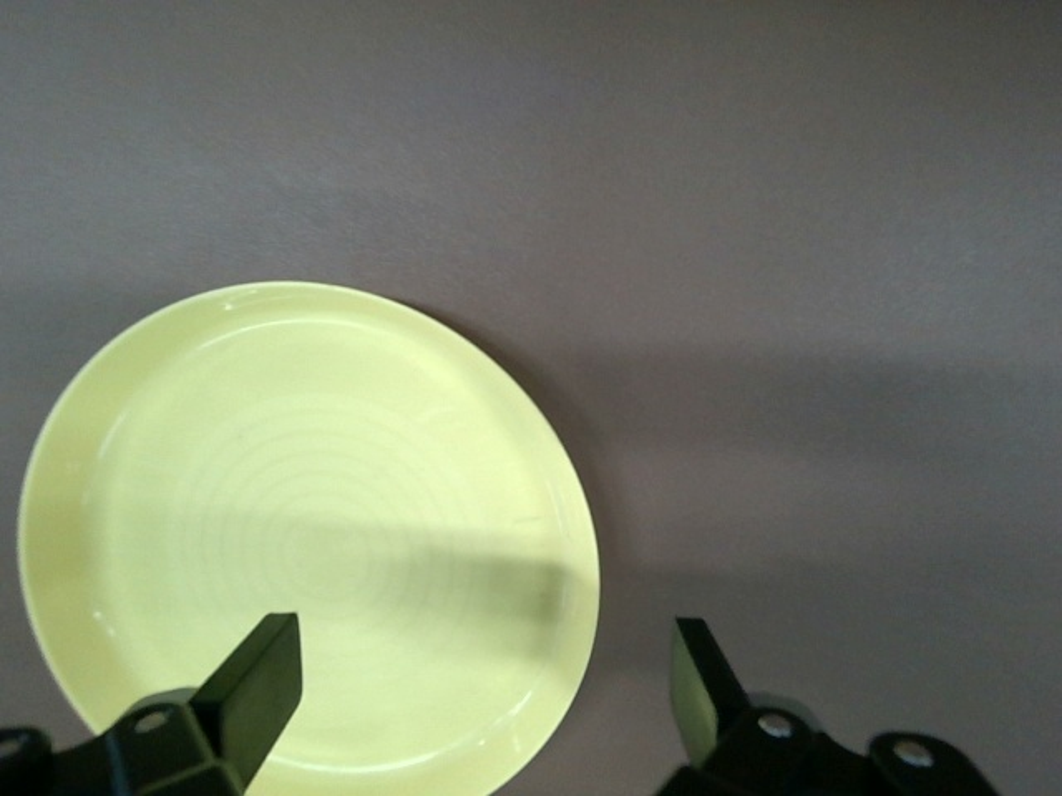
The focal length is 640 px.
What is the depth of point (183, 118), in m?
0.199
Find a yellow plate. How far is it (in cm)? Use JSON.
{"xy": [307, 529], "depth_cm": 21.2}
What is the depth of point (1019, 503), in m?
0.203
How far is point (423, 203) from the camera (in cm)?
19.8
